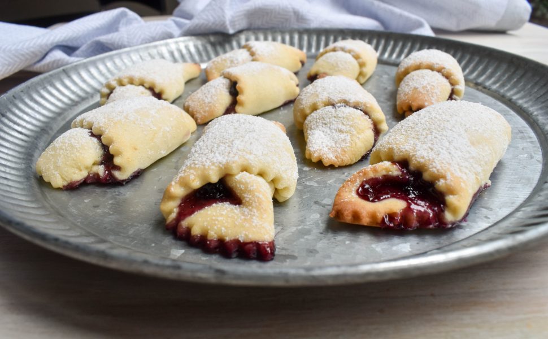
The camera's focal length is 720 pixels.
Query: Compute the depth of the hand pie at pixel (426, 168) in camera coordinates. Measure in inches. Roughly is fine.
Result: 11
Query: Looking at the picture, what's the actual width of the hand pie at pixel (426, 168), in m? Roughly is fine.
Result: 0.05
